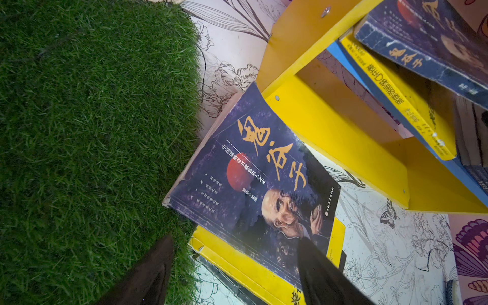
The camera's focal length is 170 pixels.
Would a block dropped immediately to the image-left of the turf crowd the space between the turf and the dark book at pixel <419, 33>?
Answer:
No
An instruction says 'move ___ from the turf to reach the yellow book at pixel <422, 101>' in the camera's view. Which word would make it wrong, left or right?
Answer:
Left
